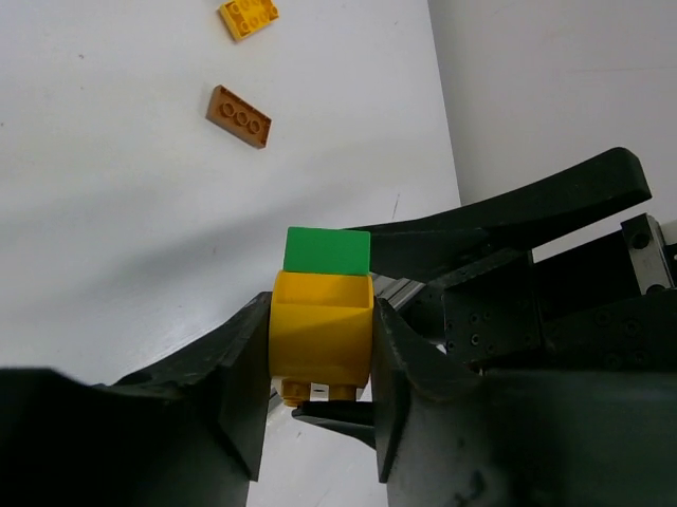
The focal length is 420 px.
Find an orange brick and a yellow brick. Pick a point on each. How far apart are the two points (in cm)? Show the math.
Orange brick: pixel (238, 115), depth ≈ 38.9 cm
Yellow brick: pixel (316, 316), depth ≈ 13.4 cm
Offset in the image plane ≈ 17.5 cm
Depth offset = 38.9 - 13.4 = 25.5 cm
Distance = √(offset in the image plane² + depth offset²) = √(17.5² + 25.5²) = 30.9 cm
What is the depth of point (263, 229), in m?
0.426
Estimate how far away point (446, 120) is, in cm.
81.2
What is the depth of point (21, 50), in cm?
27.0
